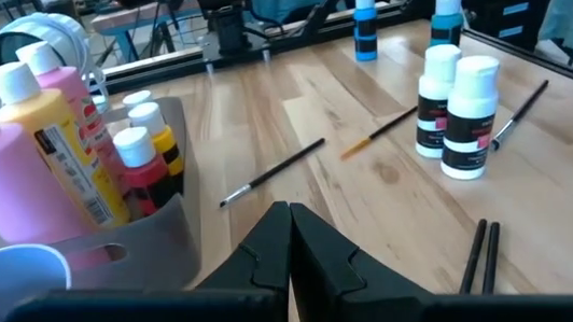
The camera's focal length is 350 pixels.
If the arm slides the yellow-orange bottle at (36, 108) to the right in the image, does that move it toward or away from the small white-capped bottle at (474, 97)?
toward
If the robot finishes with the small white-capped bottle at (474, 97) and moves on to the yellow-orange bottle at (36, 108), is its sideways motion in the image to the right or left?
left
